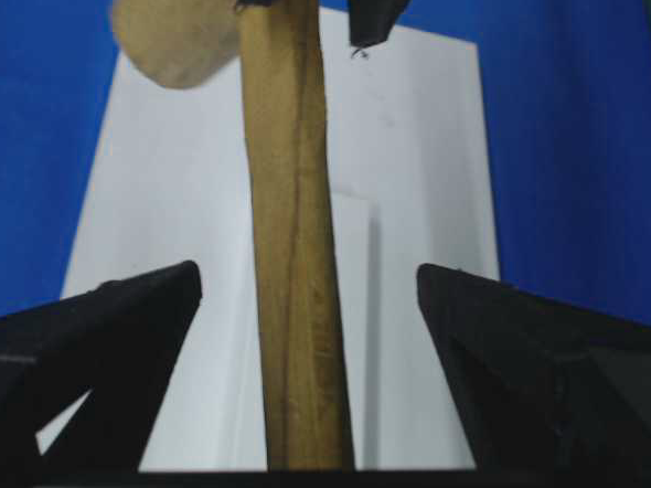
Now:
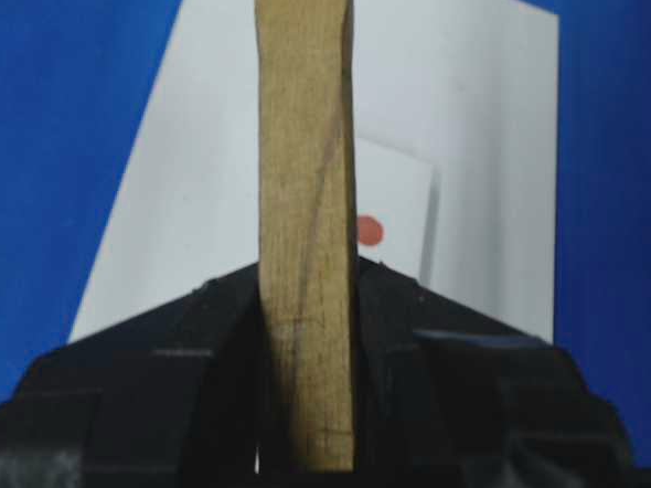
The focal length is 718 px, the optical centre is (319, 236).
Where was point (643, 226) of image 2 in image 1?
[584, 227]
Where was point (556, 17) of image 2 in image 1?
[474, 45]
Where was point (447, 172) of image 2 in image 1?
[387, 205]
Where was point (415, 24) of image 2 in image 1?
[338, 72]
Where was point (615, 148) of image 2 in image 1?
[546, 158]
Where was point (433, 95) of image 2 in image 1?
[364, 135]
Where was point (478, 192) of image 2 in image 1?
[420, 220]
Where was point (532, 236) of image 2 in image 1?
[478, 253]
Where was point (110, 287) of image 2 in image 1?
hidden
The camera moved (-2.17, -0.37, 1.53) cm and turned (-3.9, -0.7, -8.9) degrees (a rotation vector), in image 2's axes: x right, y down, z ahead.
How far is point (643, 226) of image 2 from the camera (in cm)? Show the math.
Match in image 1: (584, 227)
Lens distortion: small
Corrected for the turn = (584, 227) rotated by (3.9, 0.7, 8.9) degrees = (596, 220)
Parallax in x = 596 - 643 = -47 px
Pixels from centre = 596 - 319 = 277 px
Depth = (focal length * move right - pixels from centre * move ahead) / parallax = (718 * (-2.17) - 277 * 1.53) / (-47) = (-1558.06 - 423.81) / (-47) = -1981.87 / (-47) = 42.2 cm
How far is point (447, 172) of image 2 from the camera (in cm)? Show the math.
Match in image 1: (387, 205)
Lens distortion: small
Corrected for the turn = (387, 205) rotated by (3.9, 0.7, 8.9) degrees = (404, 168)
Parallax in x = 404 - 447 = -43 px
Pixels from centre = 404 - 319 = 85 px
Depth = (focal length * move right - pixels from centre * move ahead) / parallax = (718 * (-2.17) - 85 * 1.53) / (-43) = (-1558.06 - 130.05) / (-43) = -1688.11 / (-43) = 39.3 cm
